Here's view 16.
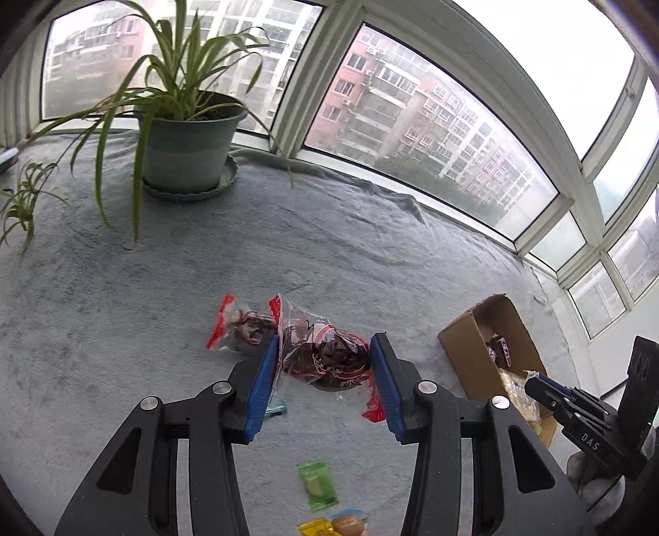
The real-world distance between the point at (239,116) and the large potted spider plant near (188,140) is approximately 7 cm.
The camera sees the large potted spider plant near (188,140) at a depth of 22 cm.
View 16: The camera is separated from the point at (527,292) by 61 cm.
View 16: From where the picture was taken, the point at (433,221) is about 56 cm away.
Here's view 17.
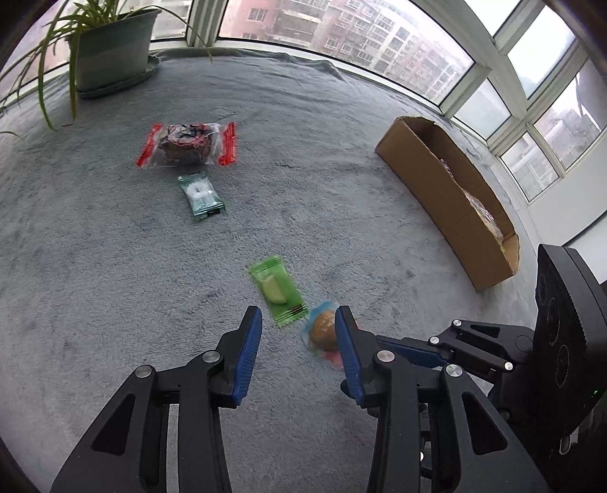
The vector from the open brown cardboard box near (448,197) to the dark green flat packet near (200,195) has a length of 27 cm.
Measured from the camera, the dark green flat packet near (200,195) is 16 cm away.
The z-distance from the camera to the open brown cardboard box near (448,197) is 24 cm.
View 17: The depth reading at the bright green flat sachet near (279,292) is 15 cm.
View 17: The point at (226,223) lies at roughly 17 cm from the camera.
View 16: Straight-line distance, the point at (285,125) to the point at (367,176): 21 cm.
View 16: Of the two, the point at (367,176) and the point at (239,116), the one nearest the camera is the point at (239,116).
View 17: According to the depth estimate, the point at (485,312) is 24 cm from the camera.
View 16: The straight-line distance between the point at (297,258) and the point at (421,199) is 40 cm.
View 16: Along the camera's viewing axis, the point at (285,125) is 39 cm out.
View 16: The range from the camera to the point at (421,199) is 56 cm.
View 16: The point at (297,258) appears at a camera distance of 31 cm.
